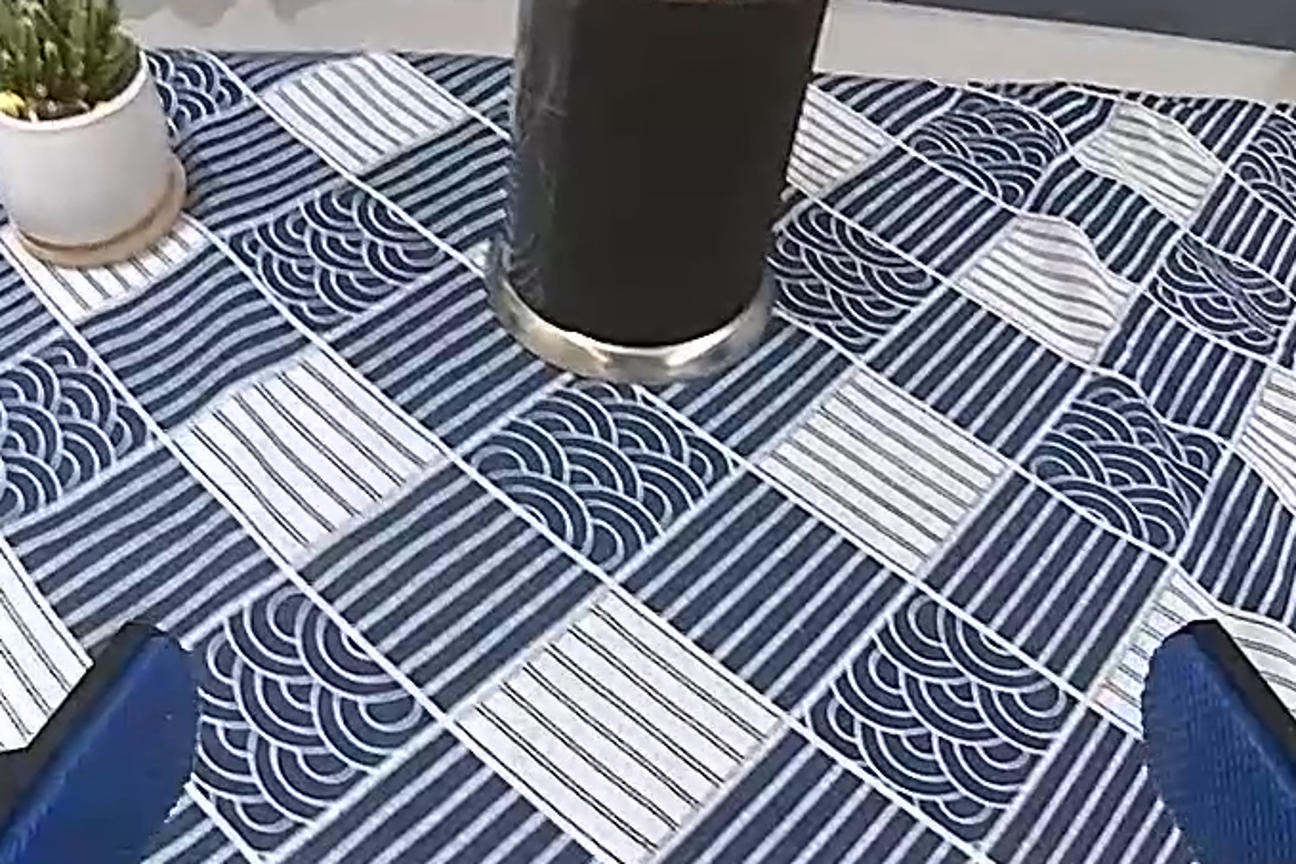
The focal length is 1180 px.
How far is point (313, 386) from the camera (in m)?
0.423
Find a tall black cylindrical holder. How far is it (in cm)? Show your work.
Position in the image: (651, 107)
Opposite edges: (513, 110), (789, 160)
Size in pixels = √((789 - 513)² + (160 - 110)²) = 280 px
True size ≈ 9.7 cm
Distance = focal length · true size / size in pixels = 1180 · 9.7 / 280 = 40.9 cm
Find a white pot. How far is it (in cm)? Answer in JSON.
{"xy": [90, 185], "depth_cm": 42.4}
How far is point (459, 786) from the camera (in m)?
0.322
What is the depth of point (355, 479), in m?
0.396
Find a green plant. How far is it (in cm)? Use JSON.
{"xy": [58, 46], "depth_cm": 40.5}
